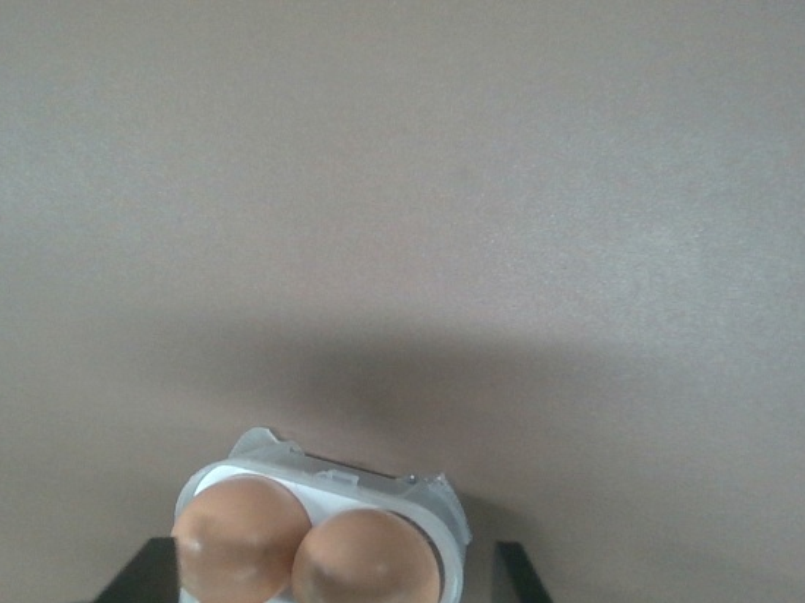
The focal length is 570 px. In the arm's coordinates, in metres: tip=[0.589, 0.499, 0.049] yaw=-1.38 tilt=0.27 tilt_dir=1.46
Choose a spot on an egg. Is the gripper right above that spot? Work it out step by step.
Egg: pixel (363, 580)
Going straight down, the gripper lands at: (341, 559)
Error right in the picture ≈ 0.007 m
Error up in the picture ≈ -0.005 m
Picture right, in the arm's axes = (cos(yaw), sin(yaw)) = (cos(-1.38), sin(-1.38)) = (0.190, -0.982)
Picture up, in the arm's axes = (-sin(yaw), cos(yaw)) = (0.982, 0.190)
Move = error right * picture right + error up * picture up = 0.007 * (0.190, -0.982) + (-0.005) * (0.982, 0.190) = (-0.004, -0.008) m
New position = tip + move = (0.589, 0.499) + (-0.004, -0.008) = (0.585, 0.491) m
Length of the move = sqrt((-0.004)^2 + (-0.008)^2) = 0.009 m
Lined up (within 0.02 m)? 0.009 < 0.02, so yes
